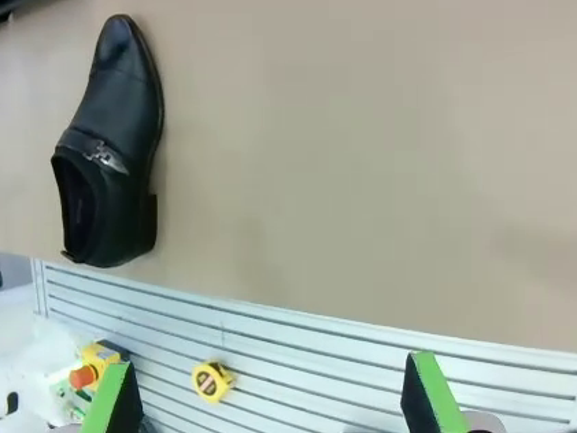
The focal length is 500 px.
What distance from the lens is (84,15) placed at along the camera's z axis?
565 mm

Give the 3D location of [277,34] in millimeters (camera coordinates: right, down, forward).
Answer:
(-9, -164, 429)

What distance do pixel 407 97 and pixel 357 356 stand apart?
1.111 feet

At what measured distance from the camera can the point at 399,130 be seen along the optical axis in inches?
15.23

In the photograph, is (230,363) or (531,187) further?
(230,363)

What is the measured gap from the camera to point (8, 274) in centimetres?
280.1

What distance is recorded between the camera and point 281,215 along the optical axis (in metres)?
0.455

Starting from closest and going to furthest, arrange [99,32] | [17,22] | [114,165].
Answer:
[114,165], [99,32], [17,22]

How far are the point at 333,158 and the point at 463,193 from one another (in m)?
0.115

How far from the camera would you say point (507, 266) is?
356 mm

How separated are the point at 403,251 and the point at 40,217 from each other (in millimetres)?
532

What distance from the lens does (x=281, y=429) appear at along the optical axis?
66.6 cm

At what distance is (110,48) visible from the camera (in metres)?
0.496

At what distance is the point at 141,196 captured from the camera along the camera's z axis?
20.06 inches

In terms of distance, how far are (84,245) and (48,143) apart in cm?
23.7

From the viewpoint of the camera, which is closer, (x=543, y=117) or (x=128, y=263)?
(x=543, y=117)

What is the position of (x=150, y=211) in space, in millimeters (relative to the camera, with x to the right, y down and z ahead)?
(-150, -5, 525)

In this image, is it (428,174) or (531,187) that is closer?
(531,187)

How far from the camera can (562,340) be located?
1.111 ft

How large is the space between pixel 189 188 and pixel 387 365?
30.8cm

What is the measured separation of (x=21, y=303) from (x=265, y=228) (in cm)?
185.2

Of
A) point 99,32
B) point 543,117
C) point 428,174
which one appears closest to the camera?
point 543,117

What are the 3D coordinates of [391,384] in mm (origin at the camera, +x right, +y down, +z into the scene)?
(125, 202, 569)
